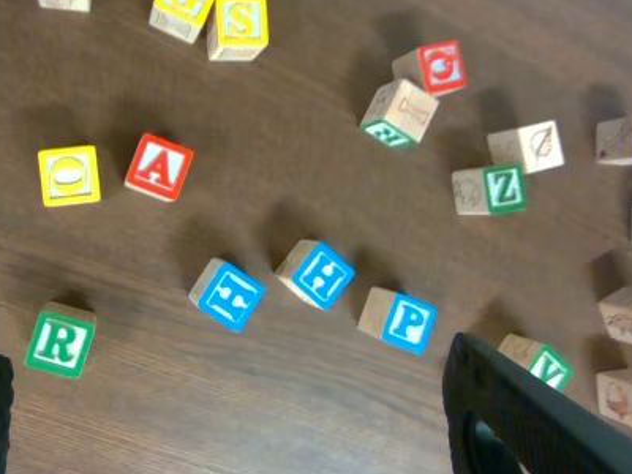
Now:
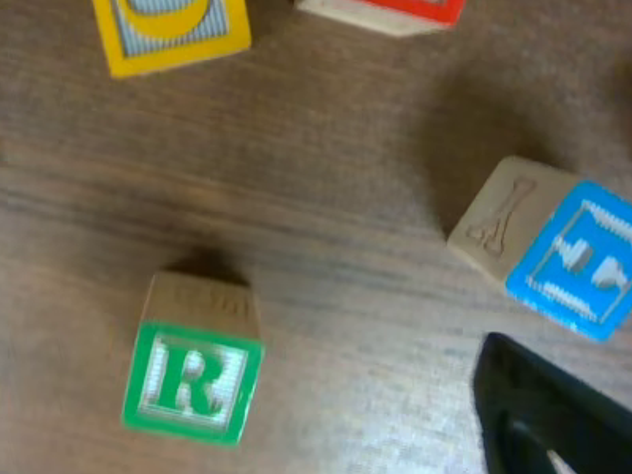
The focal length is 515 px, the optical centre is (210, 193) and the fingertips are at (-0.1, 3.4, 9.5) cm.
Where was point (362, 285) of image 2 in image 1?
[149, 315]
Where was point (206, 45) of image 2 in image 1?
[83, 197]
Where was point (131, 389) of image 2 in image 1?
[31, 347]
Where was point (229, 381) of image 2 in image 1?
[77, 344]
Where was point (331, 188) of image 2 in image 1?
[136, 266]
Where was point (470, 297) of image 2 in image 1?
[200, 324]
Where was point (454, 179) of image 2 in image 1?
[191, 266]
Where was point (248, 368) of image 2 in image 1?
[86, 338]
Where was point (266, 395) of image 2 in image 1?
[99, 375]
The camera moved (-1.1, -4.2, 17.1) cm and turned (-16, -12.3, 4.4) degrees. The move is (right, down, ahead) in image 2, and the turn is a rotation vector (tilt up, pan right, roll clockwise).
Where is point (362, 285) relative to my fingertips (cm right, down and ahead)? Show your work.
Match in image 1: (149, 315)
Lens distortion: small
With the camera's turn undone = (149, 315) rotated by (16, 12.3, -4.4) degrees = (265, 168)
Disparity in y = 168 - 285 = -117 px
Pixels from centre = 168 - 193 = -25 px
Depth = (focal length × move down - pixels from centre × move ahead) / disparity = (515 × (-4.2) - (-25) × 17.1) / (-117) = (-2163 - (-427.5)) / (-117) = -1735.5 / (-117) = 14.8 cm
Right of the camera = (x - centre x) × depth / focal length = (362 - 210) × 14.8 / 515 = 4.4 cm
Down from the camera = (y - centre y) × depth / focal length = (285 - 193) × 14.8 / 515 = 2.6 cm
Offset = (right, down, depth) - fingertips = (4.4, 2.6, 14.8) - (-0.1, 3.4, 9.5) = (4.5, -0.8, 5.3) cm
Between the fingers? no
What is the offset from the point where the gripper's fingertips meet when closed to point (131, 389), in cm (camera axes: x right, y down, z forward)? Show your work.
Match in image 1: (31, 347)
Lens distortion: small
With the camera's turn undone = (31, 347) rotated by (16, 12.3, -4.4) degrees = (159, 203)
Disparity in y = 203 - 389 = -186 px
Pixels from centre = 203 - 193 = 10 px
Depth = (focal length × move down - pixels from centre × move ahead) / disparity = (515 × (-4.2) - 10 × 17.1) / (-186) = (-2163 - 171) / (-186) = -2334 / (-186) = 12.5 cm
Right of the camera = (x - centre x) × depth / focal length = (131 - 210) × 12.5 / 515 = -1.9 cm
Down from the camera = (y - centre y) × depth / focal length = (389 - 193) × 12.5 / 515 = 4.8 cm
Offset = (right, down, depth) - fingertips = (-1.9, 4.8, 12.5) - (-0.1, 3.4, 9.5) = (-1.8, 1.4, 3.0) cm
Between the fingers? no
